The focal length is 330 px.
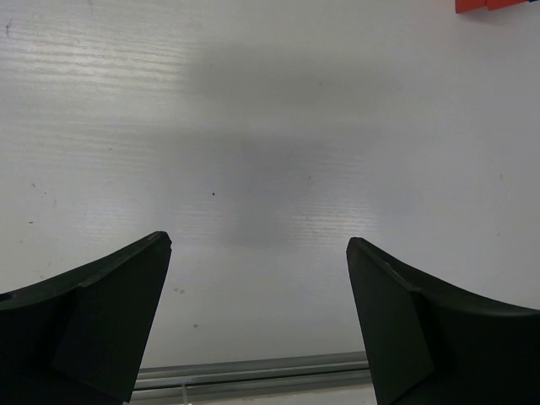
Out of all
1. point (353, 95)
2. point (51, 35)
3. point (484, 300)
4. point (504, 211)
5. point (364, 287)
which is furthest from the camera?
point (504, 211)

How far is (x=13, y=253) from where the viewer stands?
9.39 inches

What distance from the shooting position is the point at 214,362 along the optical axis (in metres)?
0.310

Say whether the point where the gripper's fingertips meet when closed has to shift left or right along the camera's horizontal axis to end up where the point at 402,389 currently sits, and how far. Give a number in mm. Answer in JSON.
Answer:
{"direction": "right", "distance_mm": 42}

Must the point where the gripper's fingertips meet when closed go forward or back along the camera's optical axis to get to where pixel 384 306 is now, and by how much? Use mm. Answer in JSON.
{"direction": "back", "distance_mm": 48}

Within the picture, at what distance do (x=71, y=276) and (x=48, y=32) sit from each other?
0.593ft

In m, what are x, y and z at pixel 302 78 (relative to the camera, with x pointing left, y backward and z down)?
(-0.023, -0.237, -0.091)

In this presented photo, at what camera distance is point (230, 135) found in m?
0.241

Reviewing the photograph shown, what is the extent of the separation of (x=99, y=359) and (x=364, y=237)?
0.242 metres

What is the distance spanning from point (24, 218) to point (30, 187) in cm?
2.4

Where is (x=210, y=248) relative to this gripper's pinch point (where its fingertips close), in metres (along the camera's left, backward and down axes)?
(0.042, -0.119, 0.018)

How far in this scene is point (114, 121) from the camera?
8.74 inches

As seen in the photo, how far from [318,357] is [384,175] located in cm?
19.4

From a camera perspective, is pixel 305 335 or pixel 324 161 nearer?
pixel 324 161

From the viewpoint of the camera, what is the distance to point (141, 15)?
20.4 centimetres

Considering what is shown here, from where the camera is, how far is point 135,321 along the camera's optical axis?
11.4 cm

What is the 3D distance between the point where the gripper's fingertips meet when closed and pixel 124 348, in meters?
0.066

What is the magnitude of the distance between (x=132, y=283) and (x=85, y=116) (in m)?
0.156

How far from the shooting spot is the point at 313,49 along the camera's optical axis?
0.231 metres

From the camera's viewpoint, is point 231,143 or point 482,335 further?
point 231,143

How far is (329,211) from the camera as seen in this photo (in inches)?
10.94

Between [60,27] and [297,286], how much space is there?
25.6 cm

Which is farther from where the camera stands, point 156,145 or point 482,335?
point 156,145

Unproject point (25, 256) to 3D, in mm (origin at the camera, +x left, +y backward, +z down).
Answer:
(179, -241, 37)

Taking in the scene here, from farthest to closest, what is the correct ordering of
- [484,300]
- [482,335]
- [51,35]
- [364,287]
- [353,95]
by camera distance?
[353,95] → [51,35] → [364,287] → [484,300] → [482,335]

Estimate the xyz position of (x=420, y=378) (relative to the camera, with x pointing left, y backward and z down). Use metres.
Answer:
(-0.035, -0.077, 0.041)

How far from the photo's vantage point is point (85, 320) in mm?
84
